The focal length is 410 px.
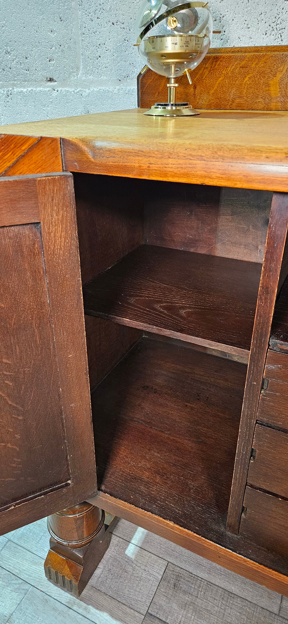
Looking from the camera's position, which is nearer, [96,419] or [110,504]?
[110,504]

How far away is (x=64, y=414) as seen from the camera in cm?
73

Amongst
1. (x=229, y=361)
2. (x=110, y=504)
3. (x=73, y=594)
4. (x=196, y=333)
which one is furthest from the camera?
(x=229, y=361)

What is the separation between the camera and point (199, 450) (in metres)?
0.96

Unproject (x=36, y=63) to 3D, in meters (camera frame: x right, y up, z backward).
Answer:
(-0.29, 0.67, -1.10)

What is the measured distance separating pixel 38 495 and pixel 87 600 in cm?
45

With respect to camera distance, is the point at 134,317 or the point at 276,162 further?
the point at 134,317

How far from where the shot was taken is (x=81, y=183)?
863 millimetres

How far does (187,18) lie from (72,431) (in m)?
0.79

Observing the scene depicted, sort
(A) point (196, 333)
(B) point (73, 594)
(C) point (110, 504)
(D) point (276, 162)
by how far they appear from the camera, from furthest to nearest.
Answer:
(B) point (73, 594) → (C) point (110, 504) → (A) point (196, 333) → (D) point (276, 162)

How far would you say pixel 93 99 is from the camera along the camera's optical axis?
47.5 inches

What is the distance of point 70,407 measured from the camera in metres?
0.73

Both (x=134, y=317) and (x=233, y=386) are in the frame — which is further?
(x=233, y=386)

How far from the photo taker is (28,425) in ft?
2.29

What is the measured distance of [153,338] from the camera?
53.8 inches

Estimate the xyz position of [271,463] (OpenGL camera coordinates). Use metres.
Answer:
(0.21, -0.25, -0.67)

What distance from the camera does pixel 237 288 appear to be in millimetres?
879

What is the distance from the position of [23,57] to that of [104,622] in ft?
4.68

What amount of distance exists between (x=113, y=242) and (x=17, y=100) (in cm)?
49

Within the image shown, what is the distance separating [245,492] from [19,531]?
784 mm

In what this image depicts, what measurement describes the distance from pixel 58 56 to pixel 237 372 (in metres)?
1.03

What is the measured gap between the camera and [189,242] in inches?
43.0

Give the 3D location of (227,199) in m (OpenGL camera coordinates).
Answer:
(0.21, 0.27, -1.00)
